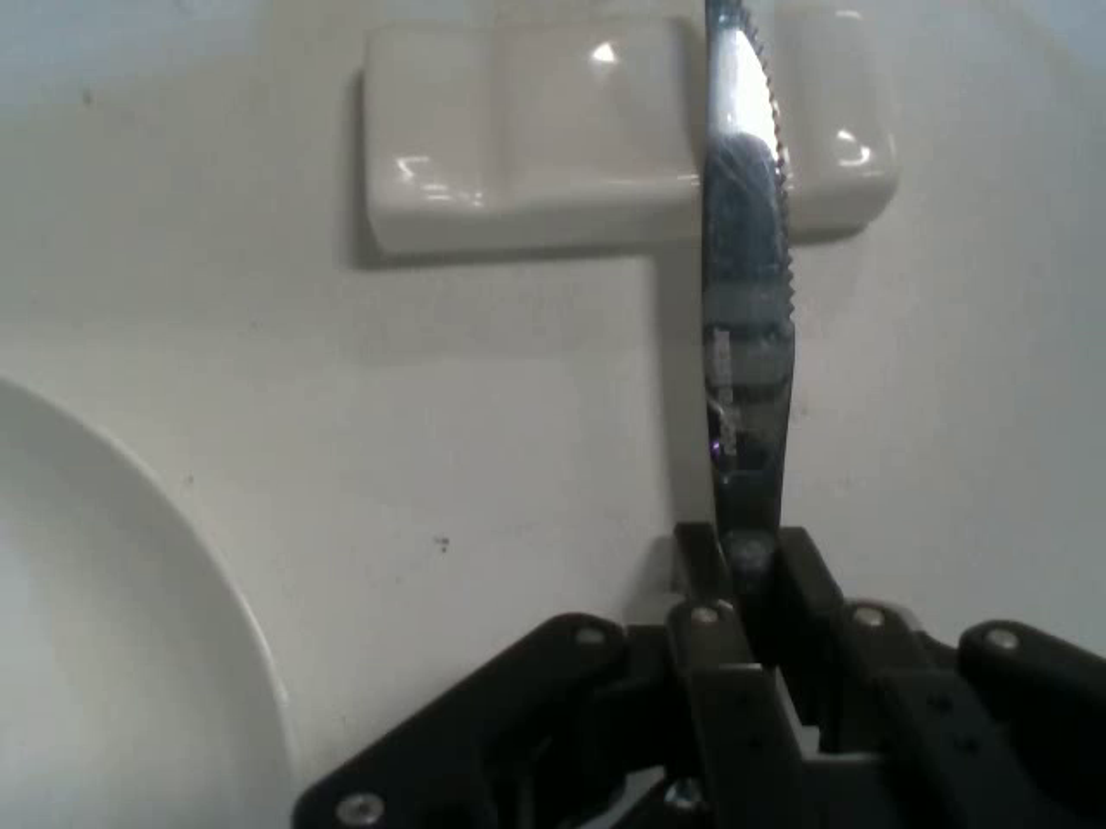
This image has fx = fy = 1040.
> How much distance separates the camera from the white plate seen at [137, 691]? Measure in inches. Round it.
8 inches
